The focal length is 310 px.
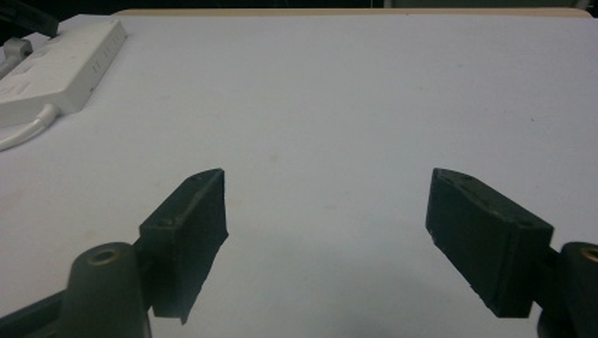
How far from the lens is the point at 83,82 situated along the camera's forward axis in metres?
0.324

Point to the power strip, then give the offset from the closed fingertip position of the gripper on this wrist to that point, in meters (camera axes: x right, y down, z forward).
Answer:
(59, 64), offset (-0.281, -0.126, 0.234)

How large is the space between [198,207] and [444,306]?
112 mm

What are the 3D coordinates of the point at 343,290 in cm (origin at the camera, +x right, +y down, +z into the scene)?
(2.0, 5.6, 13.9)

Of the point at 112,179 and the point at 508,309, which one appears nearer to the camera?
the point at 508,309

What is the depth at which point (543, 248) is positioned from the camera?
6.6 centimetres

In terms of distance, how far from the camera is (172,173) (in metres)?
0.214

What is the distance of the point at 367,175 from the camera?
0.616ft

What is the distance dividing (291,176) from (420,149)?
8.6 centimetres

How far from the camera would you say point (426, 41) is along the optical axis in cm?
30.8

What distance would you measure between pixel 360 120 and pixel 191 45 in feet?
0.937

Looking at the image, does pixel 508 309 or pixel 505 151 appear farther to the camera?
pixel 505 151

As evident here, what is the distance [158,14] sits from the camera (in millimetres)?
538

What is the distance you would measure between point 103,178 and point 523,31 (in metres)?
0.393

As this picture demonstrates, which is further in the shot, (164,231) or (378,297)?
(378,297)

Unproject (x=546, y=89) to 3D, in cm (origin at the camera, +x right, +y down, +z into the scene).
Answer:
(18.4, -5.9, 22.6)

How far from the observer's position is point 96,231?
0.604 ft

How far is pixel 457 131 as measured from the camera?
206 mm
